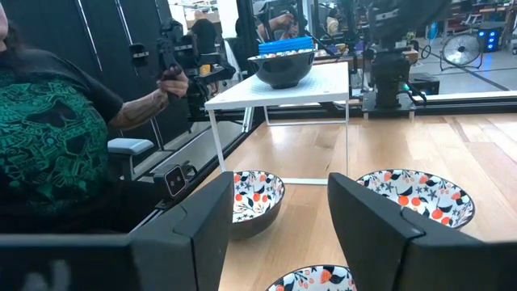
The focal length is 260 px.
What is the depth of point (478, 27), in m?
3.318
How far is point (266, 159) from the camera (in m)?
0.595
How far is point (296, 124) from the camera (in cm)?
76.6
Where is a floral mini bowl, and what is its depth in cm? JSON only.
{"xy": [418, 190], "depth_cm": 32.9}
